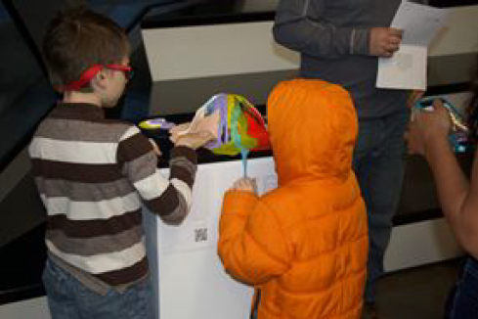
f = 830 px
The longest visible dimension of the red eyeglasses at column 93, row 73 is 0.6 feet.
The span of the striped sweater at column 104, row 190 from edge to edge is 1.3 feet.
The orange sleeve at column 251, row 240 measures 0.5 feet across.
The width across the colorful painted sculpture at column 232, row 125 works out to 0.7 feet.
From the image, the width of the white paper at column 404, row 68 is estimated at 0.6 feet.
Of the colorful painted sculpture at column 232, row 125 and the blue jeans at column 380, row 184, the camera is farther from the blue jeans.
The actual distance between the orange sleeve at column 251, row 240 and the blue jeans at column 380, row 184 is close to 2.7 feet.
